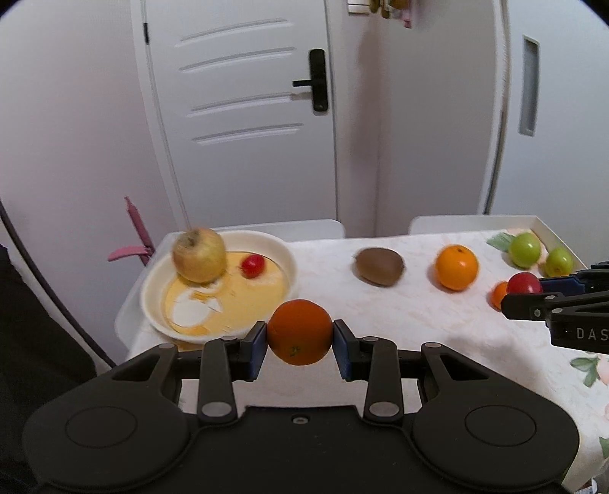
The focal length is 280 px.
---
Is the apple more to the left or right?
right

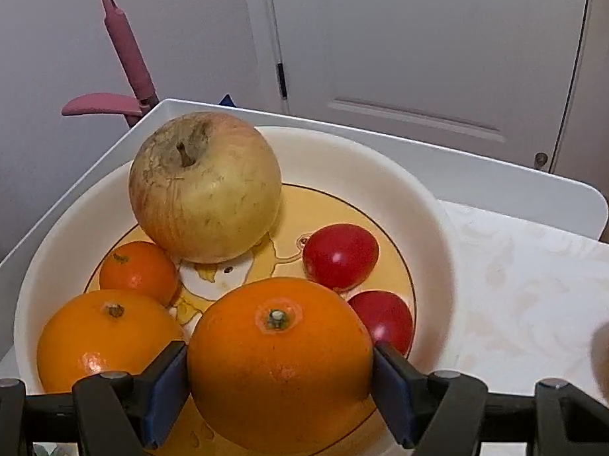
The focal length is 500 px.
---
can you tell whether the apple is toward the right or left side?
left

